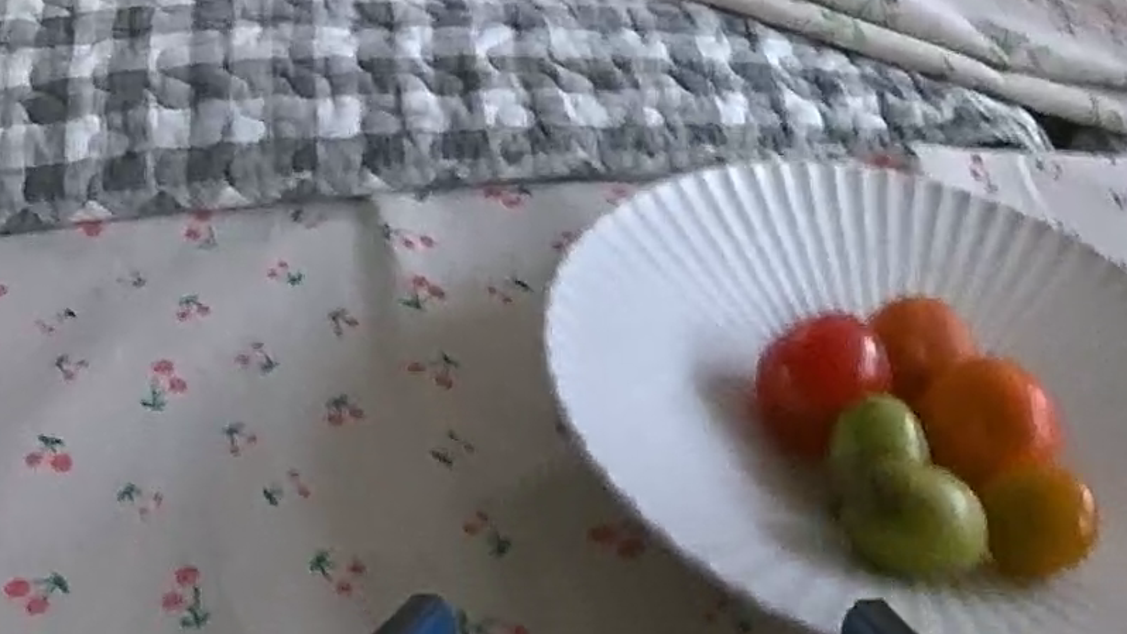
In a per-half count of items, which half's total, left or right, does the green oval fruit at column 913, row 521 add to? -> right
If you faced the camera, which of your ears, left or right, would be farther from the orange at column 983, row 413? -> right
